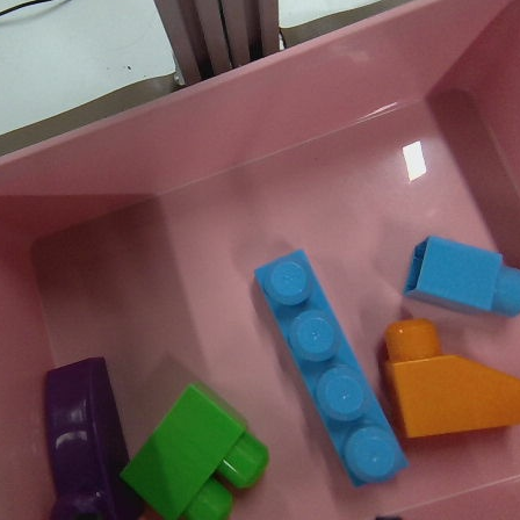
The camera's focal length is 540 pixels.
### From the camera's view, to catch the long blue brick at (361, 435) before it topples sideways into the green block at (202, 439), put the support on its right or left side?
left

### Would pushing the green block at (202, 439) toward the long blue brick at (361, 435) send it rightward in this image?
yes

